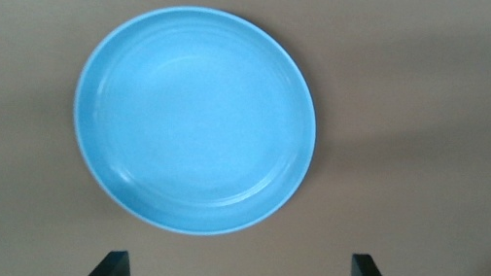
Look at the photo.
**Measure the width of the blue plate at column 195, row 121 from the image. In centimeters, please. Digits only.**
20.0

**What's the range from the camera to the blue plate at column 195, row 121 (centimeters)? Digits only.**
32.6

